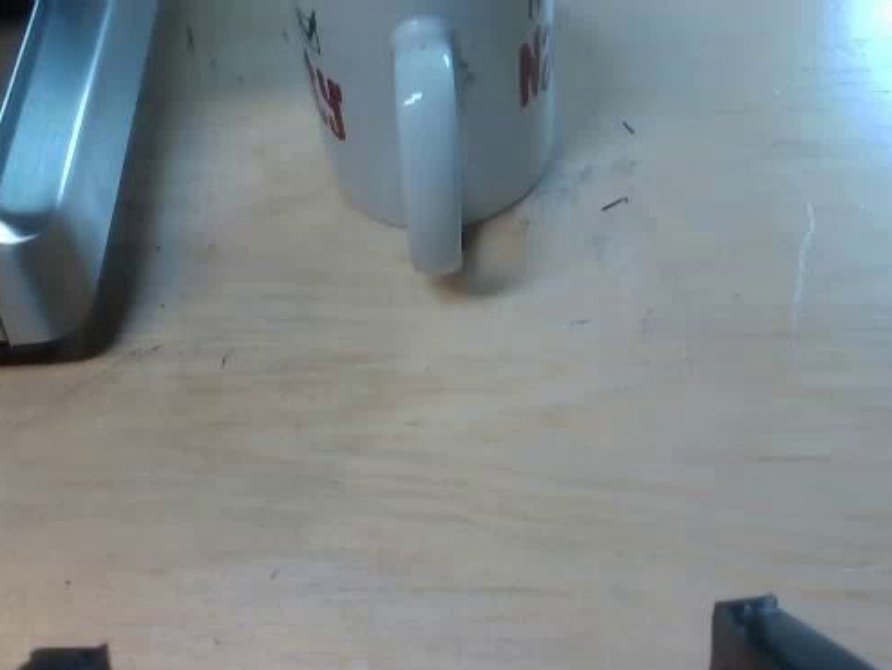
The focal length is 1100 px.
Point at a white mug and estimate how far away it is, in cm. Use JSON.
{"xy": [438, 91], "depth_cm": 29.7}
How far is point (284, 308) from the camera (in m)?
0.37
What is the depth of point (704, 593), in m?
0.29
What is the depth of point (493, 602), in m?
0.30
